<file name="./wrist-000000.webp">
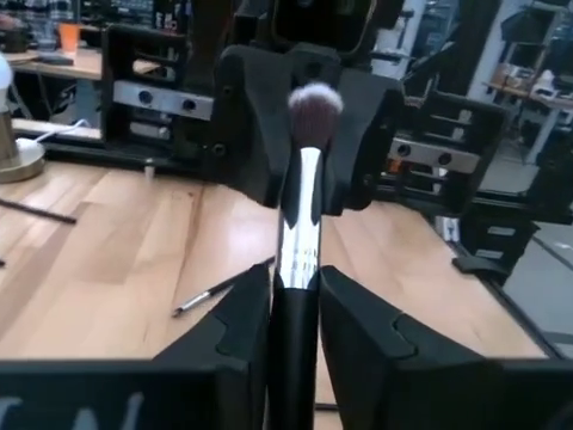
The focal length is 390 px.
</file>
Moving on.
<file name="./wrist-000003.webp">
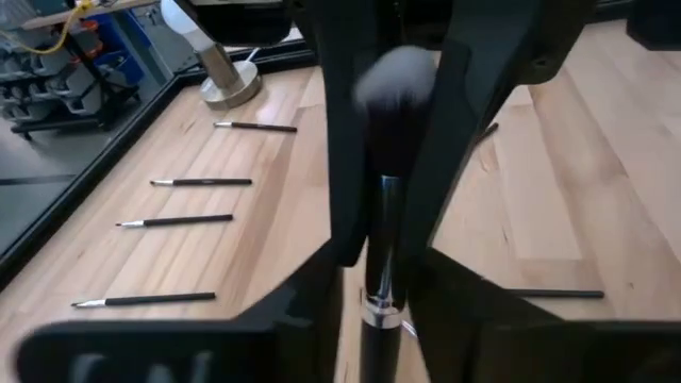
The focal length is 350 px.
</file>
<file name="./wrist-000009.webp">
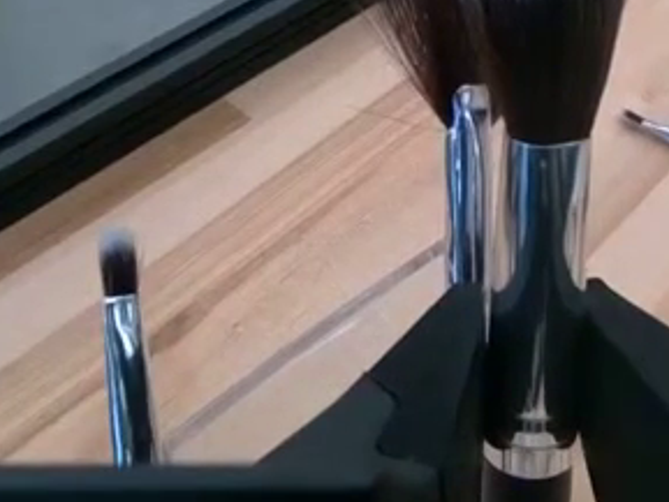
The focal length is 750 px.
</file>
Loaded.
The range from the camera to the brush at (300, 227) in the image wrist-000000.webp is 10.7 centimeters.
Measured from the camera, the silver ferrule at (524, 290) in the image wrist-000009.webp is 8.7 centimeters away.
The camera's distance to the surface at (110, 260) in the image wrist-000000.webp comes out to 36.1 centimeters.
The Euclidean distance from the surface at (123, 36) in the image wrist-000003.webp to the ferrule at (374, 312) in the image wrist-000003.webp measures 295.1 centimeters.
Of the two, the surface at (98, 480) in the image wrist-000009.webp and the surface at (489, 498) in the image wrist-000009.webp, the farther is the surface at (489, 498) in the image wrist-000009.webp.
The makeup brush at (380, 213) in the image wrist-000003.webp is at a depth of 8.2 centimeters.
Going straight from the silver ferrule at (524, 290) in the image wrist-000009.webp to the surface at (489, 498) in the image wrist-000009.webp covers 3.0 centimeters.
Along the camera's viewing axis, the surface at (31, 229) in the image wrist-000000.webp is 38.0 centimeters out.
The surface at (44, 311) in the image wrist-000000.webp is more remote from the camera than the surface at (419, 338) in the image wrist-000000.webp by 22.1 centimeters.
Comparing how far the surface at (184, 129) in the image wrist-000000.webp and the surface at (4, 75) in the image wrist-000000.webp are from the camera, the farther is the surface at (4, 75) in the image wrist-000000.webp.
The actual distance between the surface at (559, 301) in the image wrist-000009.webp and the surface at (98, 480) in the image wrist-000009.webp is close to 6.1 centimeters.
